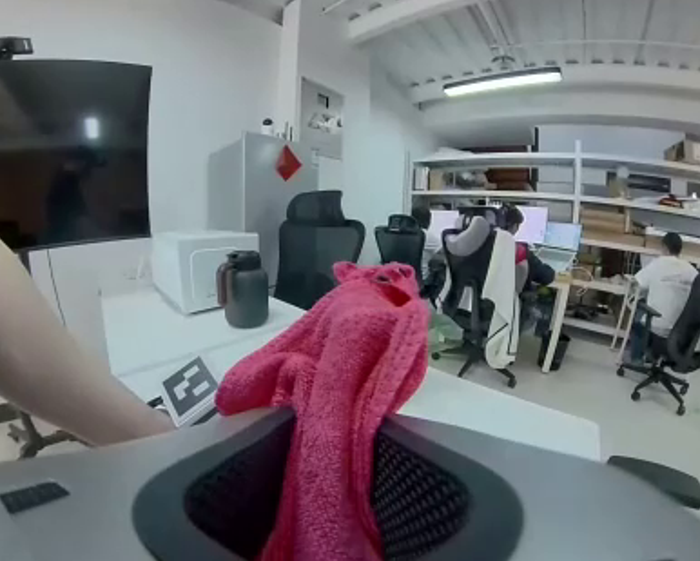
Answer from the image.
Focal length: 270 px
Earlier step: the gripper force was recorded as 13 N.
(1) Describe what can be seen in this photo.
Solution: A bright pink fuzzy cloth is held up close to the camera, above a white table with a dark jug and a white box-shaped appliance. Behind it is a room with black chairs, a large dark screen and a grey cabinet with a red diamond decoration. Further back, people sit near monitors and long shelves.
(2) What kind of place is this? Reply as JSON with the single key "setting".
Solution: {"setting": "office or workroom"}
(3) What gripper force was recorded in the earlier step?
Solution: The recorded gripper force was 13 N.
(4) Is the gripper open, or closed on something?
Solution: Closed on something pink
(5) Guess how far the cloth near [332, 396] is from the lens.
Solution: 0.10 meters
